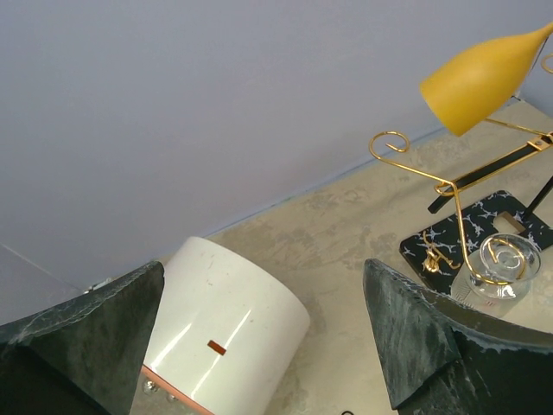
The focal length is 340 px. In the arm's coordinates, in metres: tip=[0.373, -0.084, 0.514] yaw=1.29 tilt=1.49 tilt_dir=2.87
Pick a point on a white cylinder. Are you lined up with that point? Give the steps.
White cylinder: at (226, 333)
Going straight down, the gripper lands at: (322, 411)
Offset right in the image ≈ -0.093 m
Offset up in the image ≈ 0.055 m
Image right, in the arm's axes = (cos(yaw), sin(yaw)) = (cos(1.29), sin(1.29)) = (0.277, 0.961)
Image up, in the arm's axes = (-sin(yaw), cos(yaw)) = (-0.961, 0.277)
Move = offset right × image right + offset up × image up = -0.093 × (0.277, 0.961) + 0.055 × (-0.961, 0.277) = (-0.079, -0.074) m
Goal = tip + move = (0.373, -0.084) + (-0.079, -0.074) = (0.294, -0.158) m
Distance to move = √((-0.079)² + (-0.074)²) = 0.108 m
Lined up (within 0.02 m)? 0.108 ≥ 0.02, so no
